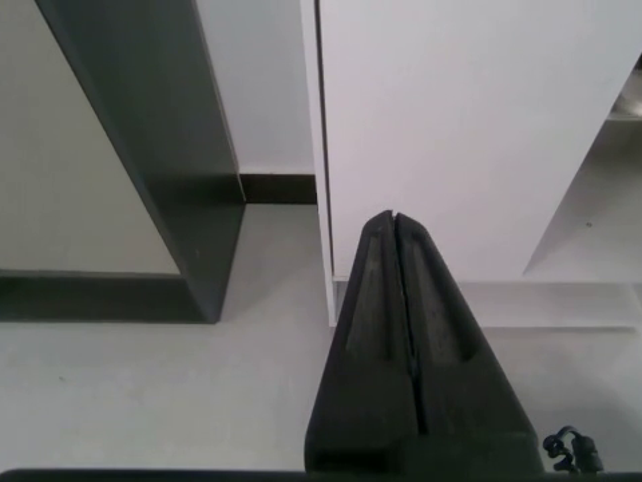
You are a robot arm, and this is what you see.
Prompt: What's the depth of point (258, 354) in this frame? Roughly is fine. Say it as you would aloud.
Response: sixty-two centimetres

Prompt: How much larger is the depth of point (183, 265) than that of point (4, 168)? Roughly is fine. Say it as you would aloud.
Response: eleven centimetres

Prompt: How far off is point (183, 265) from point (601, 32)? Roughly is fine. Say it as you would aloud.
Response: forty-seven centimetres

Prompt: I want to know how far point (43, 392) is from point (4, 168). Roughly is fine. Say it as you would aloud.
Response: thirty-four centimetres

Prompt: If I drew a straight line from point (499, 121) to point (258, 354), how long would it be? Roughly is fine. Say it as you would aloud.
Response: forty-four centimetres

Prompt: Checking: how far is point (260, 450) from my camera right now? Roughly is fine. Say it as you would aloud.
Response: fifty-four centimetres

